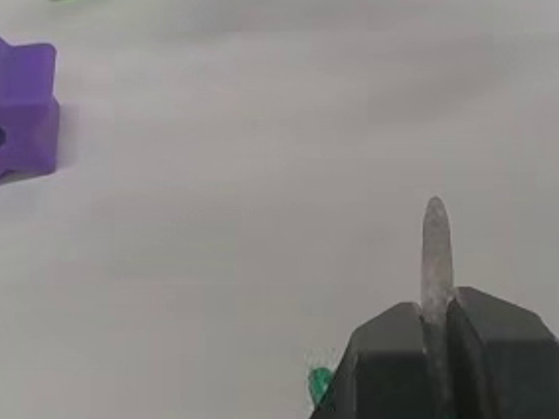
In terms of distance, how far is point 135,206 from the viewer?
19.2cm

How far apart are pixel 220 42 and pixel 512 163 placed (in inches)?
4.08

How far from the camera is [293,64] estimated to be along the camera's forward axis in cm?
22.5

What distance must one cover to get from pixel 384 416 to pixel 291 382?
0.078 metres

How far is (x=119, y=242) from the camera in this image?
0.183 metres

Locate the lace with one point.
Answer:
[433,253]

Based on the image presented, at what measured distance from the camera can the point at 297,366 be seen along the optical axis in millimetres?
147

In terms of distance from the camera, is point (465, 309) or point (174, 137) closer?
point (465, 309)

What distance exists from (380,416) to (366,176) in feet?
0.389

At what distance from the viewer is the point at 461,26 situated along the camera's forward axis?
0.225 meters

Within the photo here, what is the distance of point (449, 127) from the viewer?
0.192 meters

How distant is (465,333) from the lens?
0.265 feet

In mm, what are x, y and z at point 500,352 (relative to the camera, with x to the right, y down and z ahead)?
(22, 14, 74)

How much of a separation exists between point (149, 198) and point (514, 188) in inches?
3.41

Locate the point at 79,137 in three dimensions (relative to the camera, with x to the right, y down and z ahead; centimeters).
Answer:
(-5.3, -1.9, 21.8)

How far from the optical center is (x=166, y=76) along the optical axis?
232 millimetres
